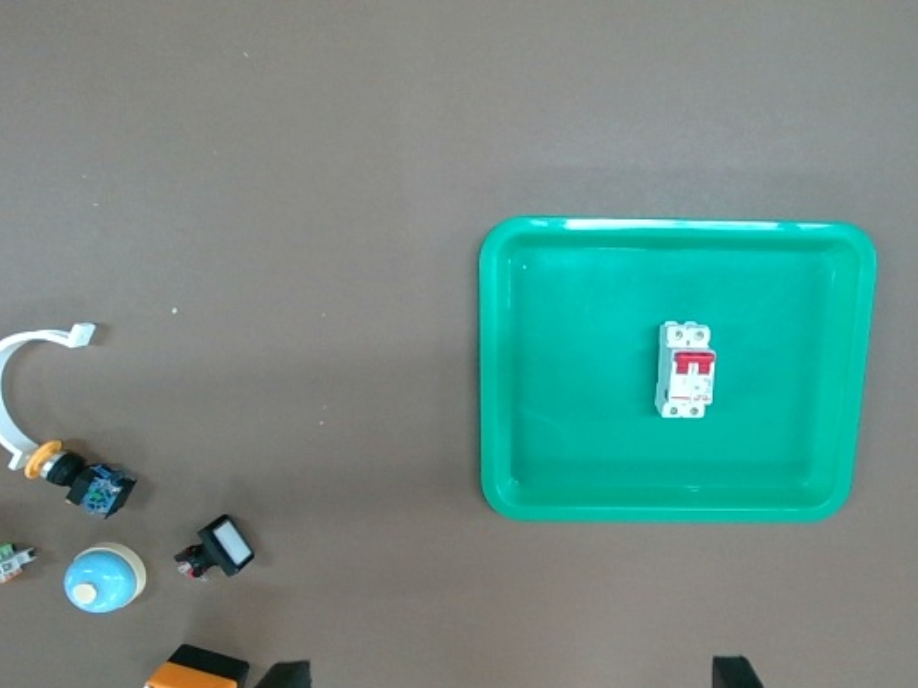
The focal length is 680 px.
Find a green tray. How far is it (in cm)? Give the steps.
Pixel: (578, 293)
Opposite edges: (481, 369), (864, 369)
Size in pixels = 864 - 481 = 383 px
True size ≈ 33.1 cm
Distance = focal length × true size / size in pixels = 680 × 33.1 / 383 = 58.8 cm
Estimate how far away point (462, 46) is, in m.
0.544
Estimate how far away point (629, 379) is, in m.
0.611
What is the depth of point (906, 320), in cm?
59.9
